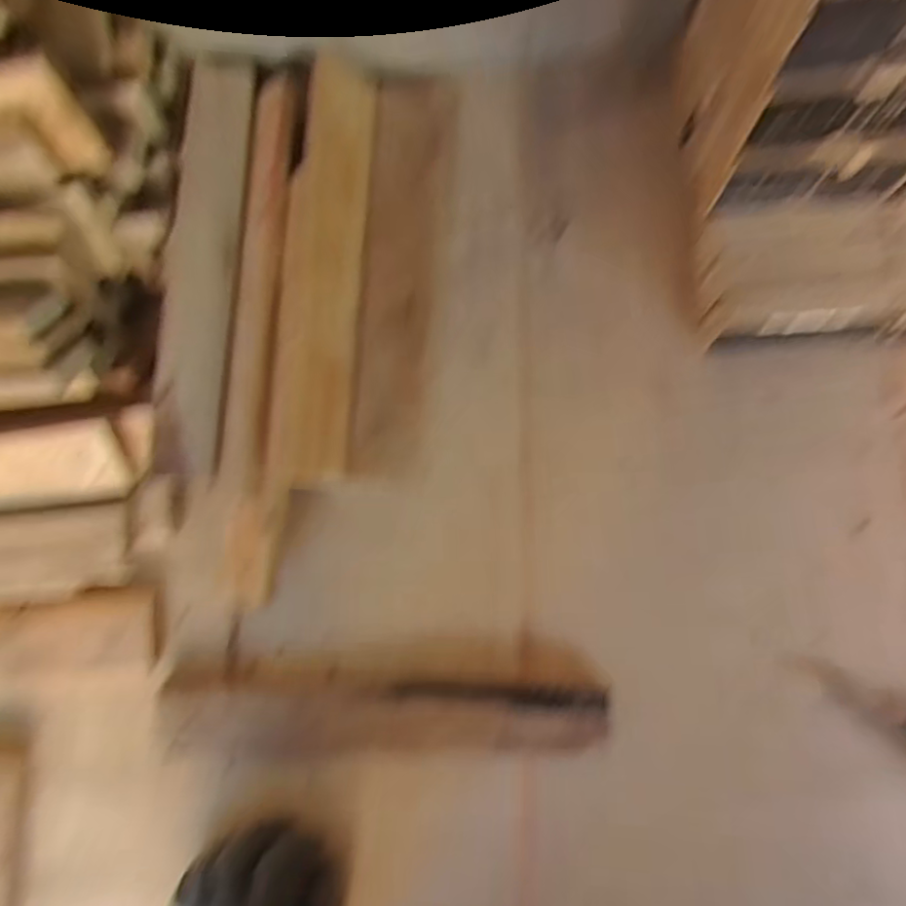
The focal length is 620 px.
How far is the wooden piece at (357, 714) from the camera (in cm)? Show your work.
Edge pixels: (160, 714), (609, 728)
Physical size ≈ 34.2 cm
Size in the image = √((609 − 160)² + (728 − 714)²) = 449 px
Distance = focal length × physical size ÷ size in the image = 620 × 34.2 ÷ 449 = 47.2 cm
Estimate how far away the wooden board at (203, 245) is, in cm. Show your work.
Edge pixels: (221, 62), (179, 476)
Physical size ≈ 33.3 cm
Size in the image = √((221 − 179)² + (476 − 62)²) = 416 px
Distance = focal length × physical size ÷ size in the image = 620 × 33.3 ÷ 416 = 49.6 cm
